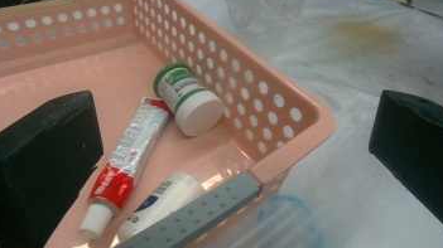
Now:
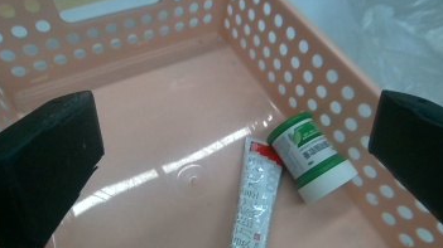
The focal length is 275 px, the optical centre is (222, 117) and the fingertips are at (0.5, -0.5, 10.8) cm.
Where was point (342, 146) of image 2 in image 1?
[212, 86]
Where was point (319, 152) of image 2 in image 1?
[187, 87]
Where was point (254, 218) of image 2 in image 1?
[134, 142]
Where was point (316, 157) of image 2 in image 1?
[184, 90]
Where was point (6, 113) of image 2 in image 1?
out of view
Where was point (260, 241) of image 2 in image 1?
[135, 155]
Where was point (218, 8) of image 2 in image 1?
[128, 11]
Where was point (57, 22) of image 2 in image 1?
out of view
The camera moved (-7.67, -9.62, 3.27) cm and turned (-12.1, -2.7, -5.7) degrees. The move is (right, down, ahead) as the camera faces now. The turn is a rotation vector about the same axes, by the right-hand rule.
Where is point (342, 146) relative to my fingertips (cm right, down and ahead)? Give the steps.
Match in image 1: (212, 86)
Lens distortion: small
With the camera's turn undone = (212, 86) rotated by (12.1, 2.7, 5.7) degrees = (231, 25)
Parallax in y = 25 - 146 = -121 px
Pixels from centre = 25 - 117 = -92 px
Depth = (focal length × move down - pixels from centre × move ahead) / parallax = (275 × (-9.62) - (-92) × 3.27) / (-121) = (-2645.5 - (-300.84)) / (-121) = -2344.66 / (-121) = 19.4 cm
Right of the camera = (x - centre x) × depth / focal length = (342 - 222) × 19.4 / 275 = 8.5 cm
Down from the camera = (y - centre y) × depth / focal length = (146 - 117) × 19.4 / 275 = 2.0 cm
From the fingertips = (right, down, depth) - fingertips = (8.5, 2.0, 19.4) - (0.5, -0.5, 10.8) = (8.0, 2.5, 8.6) cm
Would closing now pinch that exact spot? no
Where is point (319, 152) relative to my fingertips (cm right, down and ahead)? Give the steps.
Match in image 1: (187, 87)
Lens distortion: small
With the camera's turn undone = (187, 87) rotated by (12.1, 2.7, 5.7) degrees = (205, 23)
Parallax in y = 23 - 152 = -129 px
Pixels from centre = 23 - 117 = -94 px
Depth = (focal length × move down - pixels from centre × move ahead) / parallax = (275 × (-9.62) - (-94) × 3.27) / (-129) = (-2645.5 - (-307.38)) / (-129) = -2338.12 / (-129) = 18.1 cm
Right of the camera = (x - centre x) × depth / focal length = (319 - 222) × 18.1 / 275 = 6.4 cm
Down from the camera = (y - centre y) × depth / focal length = (152 - 117) × 18.1 / 275 = 2.3 cm
From the fingertips = (right, down, depth) - fingertips = (6.4, 2.3, 18.1) - (0.5, -0.5, 10.8) = (5.9, 2.8, 7.3) cm
Would closing now pinch that exact spot? no
